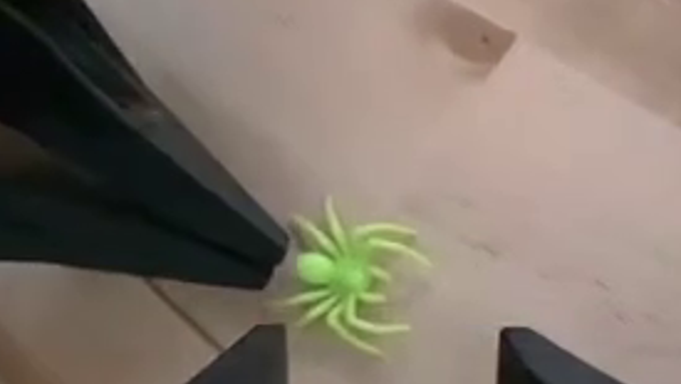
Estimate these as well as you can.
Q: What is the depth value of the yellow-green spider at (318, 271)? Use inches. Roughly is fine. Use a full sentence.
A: The depth of the yellow-green spider at (318, 271) is 6 inches.
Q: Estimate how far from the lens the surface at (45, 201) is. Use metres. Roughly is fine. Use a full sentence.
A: The surface at (45, 201) has a depth from the camera of 0.14 metres.
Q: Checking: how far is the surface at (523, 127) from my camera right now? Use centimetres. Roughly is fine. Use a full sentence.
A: The z-distance from the camera to the surface at (523, 127) is 15 centimetres.
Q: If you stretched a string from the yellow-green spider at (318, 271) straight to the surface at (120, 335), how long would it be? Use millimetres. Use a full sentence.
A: In the real scene, the yellow-green spider at (318, 271) and the surface at (120, 335) are separated by 52 millimetres, point to point.
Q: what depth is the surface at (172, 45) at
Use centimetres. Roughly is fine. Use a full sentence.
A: The range from the camera to the surface at (172, 45) is 19 centimetres.
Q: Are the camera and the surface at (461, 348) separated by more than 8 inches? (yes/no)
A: No.
